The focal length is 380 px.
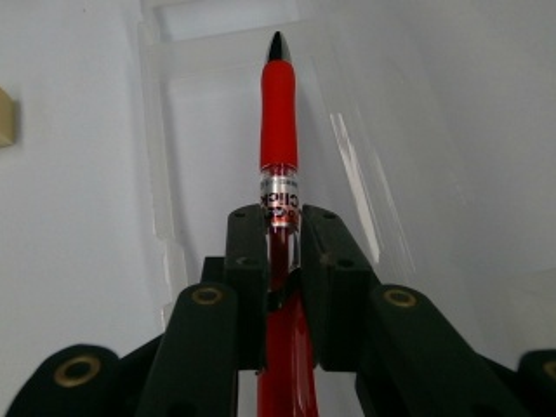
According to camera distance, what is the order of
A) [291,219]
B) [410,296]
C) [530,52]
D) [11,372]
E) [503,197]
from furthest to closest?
[530,52], [503,197], [11,372], [291,219], [410,296]

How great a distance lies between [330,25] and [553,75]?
0.092 metres

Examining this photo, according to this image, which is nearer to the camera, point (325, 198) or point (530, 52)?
point (325, 198)

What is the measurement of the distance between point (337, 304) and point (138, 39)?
0.151 meters

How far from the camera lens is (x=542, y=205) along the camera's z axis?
0.476 feet

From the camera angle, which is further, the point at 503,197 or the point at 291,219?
the point at 503,197

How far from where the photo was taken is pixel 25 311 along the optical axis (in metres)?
0.125

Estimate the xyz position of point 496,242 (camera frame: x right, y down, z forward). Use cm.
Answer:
(7.6, 1.2, 14.0)

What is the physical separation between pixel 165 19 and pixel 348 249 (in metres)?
0.146

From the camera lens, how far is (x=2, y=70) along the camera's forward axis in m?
0.155

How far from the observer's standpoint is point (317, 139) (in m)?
0.150

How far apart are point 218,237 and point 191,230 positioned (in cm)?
1.0

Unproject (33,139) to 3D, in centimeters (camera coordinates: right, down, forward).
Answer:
(-10.0, -2.8, 14.5)

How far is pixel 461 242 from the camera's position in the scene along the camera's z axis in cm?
14.0

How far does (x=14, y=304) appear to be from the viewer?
0.410 ft

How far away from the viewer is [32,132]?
14.6cm

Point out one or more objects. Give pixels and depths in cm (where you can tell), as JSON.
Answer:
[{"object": "red pen", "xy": [278, 103], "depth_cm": 9.9}, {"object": "open clear case", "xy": [223, 131]}]

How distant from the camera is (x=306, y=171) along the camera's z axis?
0.477 ft
